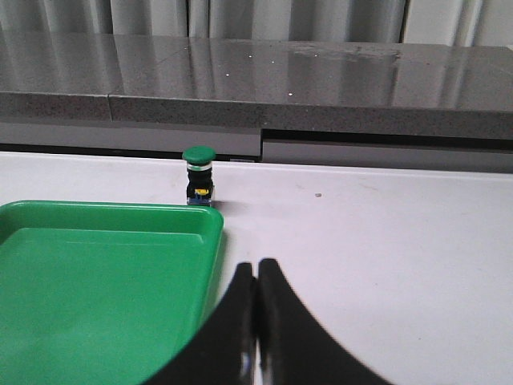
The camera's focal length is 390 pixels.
If we moved the green tray at column 106, row 282 instead of the camera, which way sideways would it need to go to be horizontally centred in the photo?
Answer:
right
To reach the green tray at column 106, row 282, does the green button need to go left or right, judging by the image?
Answer:
left
To bring the green button over to the green tray at column 106, row 282, does the robot need to move it down or up in the image?
Answer:
down
